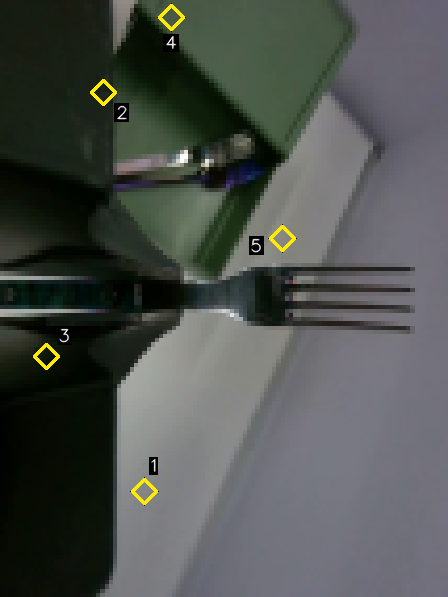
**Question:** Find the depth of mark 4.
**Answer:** 13.0 in, roughly.

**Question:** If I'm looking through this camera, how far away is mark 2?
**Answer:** The camera is 1.3 in from mark 2.

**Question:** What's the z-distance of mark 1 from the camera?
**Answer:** It's 21.3 in away.

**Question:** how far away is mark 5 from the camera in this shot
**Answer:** That's 26.7 in.

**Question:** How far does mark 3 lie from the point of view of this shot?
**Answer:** Depth: 2.0 in.

